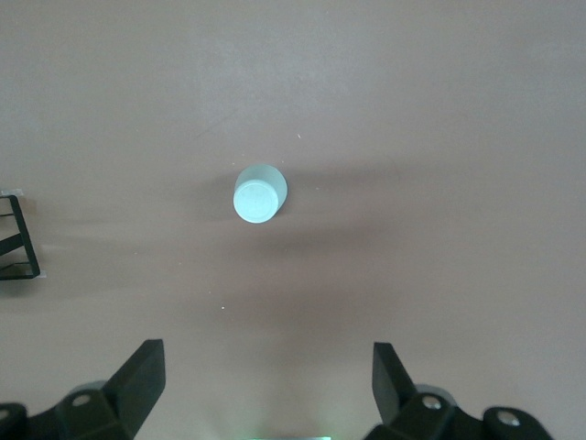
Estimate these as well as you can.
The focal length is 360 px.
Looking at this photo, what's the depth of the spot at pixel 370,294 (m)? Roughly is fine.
Approx. 0.58 m.

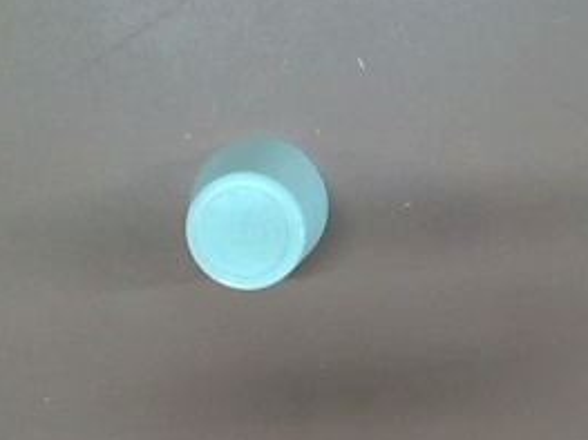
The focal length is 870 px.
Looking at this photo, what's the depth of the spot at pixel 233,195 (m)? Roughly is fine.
Approx. 0.41 m.

